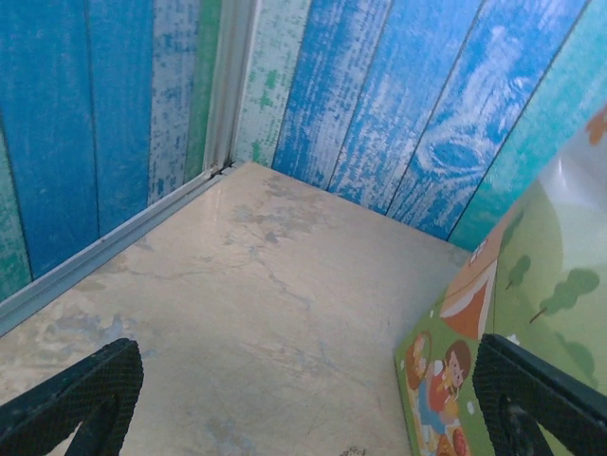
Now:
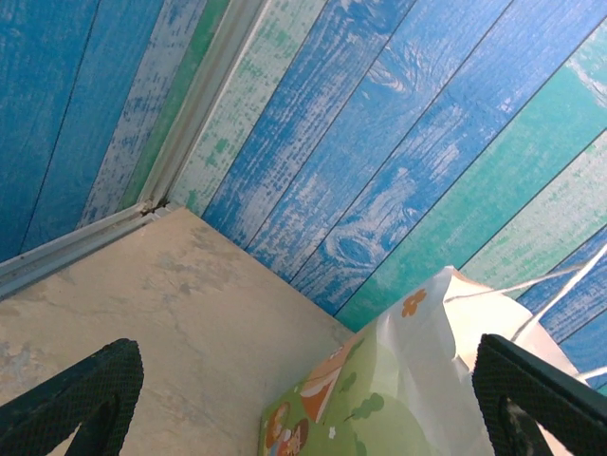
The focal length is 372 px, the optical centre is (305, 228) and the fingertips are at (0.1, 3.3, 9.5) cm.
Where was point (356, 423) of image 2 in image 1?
[553, 319]
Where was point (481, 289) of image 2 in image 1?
out of view
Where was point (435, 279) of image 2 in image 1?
out of view
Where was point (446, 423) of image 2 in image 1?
out of view
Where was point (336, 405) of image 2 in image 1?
[506, 307]
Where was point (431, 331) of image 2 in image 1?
out of view
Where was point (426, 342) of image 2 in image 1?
out of view
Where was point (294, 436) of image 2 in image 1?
[449, 365]
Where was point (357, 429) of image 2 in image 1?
[559, 327]
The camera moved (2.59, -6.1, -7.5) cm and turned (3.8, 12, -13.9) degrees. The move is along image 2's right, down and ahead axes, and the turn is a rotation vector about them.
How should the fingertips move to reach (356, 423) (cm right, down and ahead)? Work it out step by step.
Match in image 1: (553, 319)
Lens distortion: small
Corrected for the turn = (553, 319) rotated by (-3.8, -12, 13.9) degrees = (429, 379)
Disparity in x = 429 - 356 = 73 px
Pixels from centre = 429 - 305 = 124 px
Depth = (focal length * move right - pixels from centre * move ahead) / disparity = (372 * 2.59 - 124 * (-7.5)) / 73 = (963.48 - (-930)) / 73 = 1893.48 / 73 = 25.9 cm
Right of the camera = (x - centre x) * depth / focal length = (356 - 305) * 25.9 / 372 = 3.6 cm
Down from the camera = (y - centre y) * depth / focal length = (423 - 228) * 25.9 / 372 = 13.6 cm
From the fingertips = (right, down, depth) - fingertips = (3.6, 13.6, 25.9) - (0.1, 3.3, 9.5) = (3.5, 10.3, 16.4) cm
Between the fingers? no
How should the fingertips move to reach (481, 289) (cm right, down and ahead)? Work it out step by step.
Match in image 1: out of view, so can't triangulate
Depth ~ 28.1 cm
Right of the camera = (x - centre x) * depth / focal length = (481 - 305) * 28.1 / 372 = 13.3 cm
Down from the camera = (y - centre y) * depth / focal length = (289 - 228) * 28.1 / 372 = 4.6 cm
From the fingertips = (right, down, depth) - fingertips = (13.3, 4.6, 28.1) - (0.1, 3.3, 9.5) = (13.2, 1.3, 18.6) cm
Between the fingers? no
